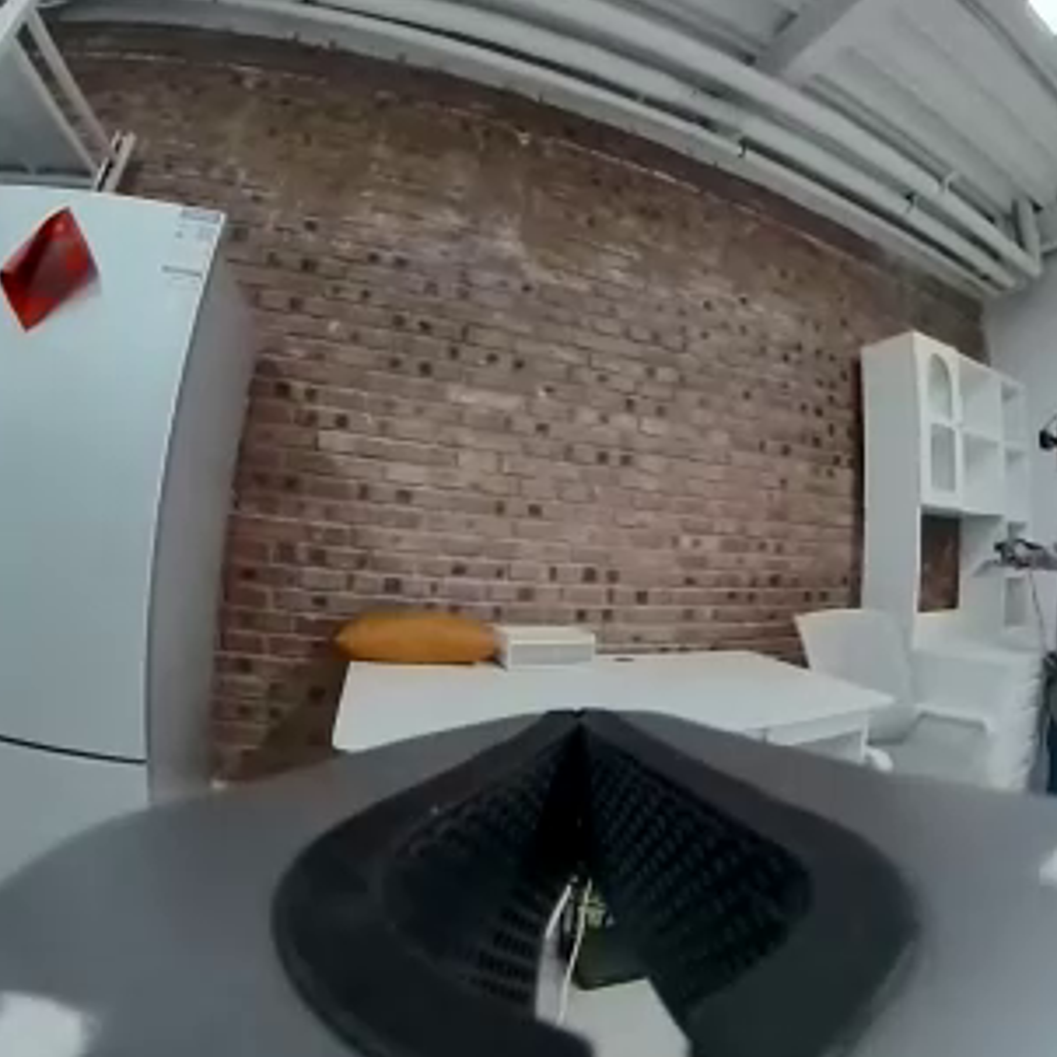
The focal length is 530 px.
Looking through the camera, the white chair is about 1441 millimetres away.
